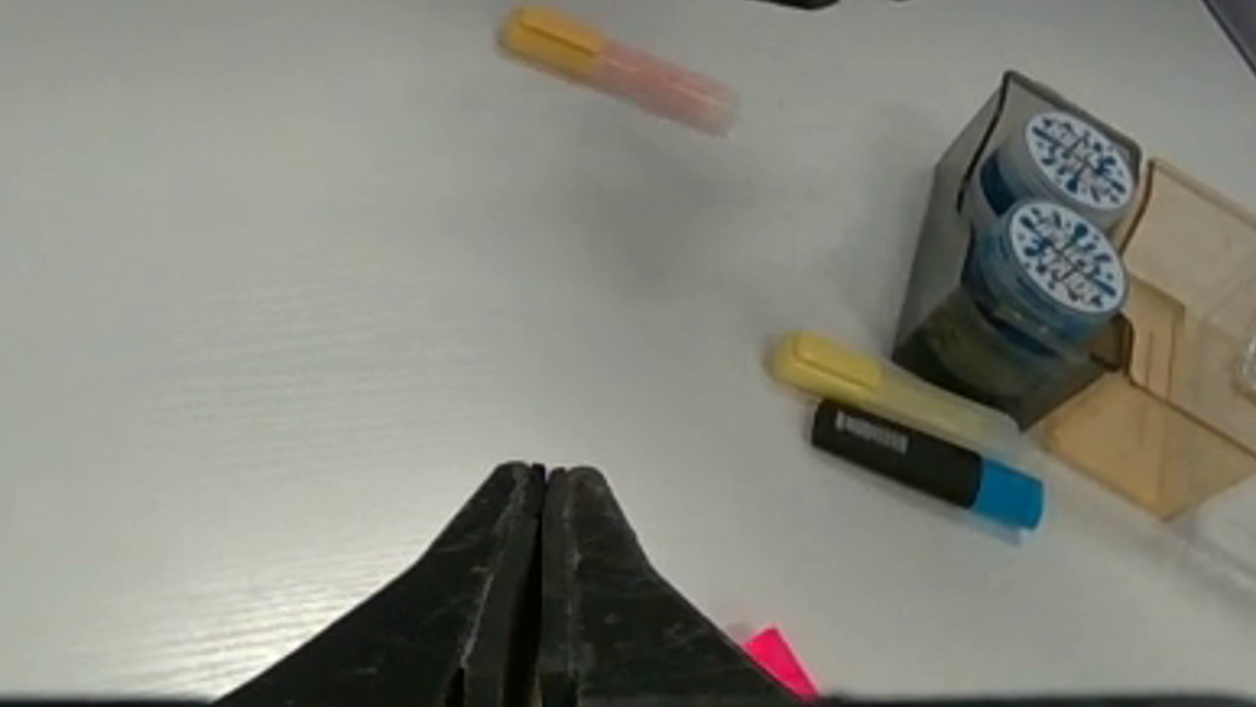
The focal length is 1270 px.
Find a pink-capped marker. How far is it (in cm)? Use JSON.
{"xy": [537, 37], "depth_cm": 58.4}
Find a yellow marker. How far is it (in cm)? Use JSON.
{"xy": [819, 364], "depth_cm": 53.1}
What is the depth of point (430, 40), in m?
0.57
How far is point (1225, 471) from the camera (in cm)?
53.9
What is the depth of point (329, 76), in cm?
53.9
